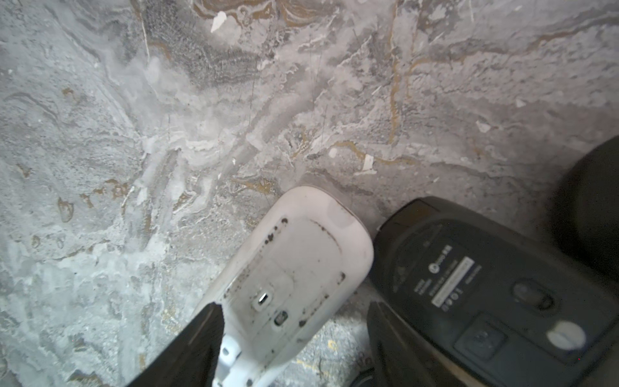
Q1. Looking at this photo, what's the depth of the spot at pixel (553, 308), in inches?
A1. 3.0 inches

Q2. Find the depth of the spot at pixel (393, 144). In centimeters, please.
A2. 11.8 centimeters

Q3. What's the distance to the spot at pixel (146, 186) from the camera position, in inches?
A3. 5.5 inches

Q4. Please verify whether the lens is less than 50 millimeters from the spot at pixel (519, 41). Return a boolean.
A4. false

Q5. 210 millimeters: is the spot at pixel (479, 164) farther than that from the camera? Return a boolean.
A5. false

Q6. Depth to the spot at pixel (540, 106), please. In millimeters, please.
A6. 108 millimeters

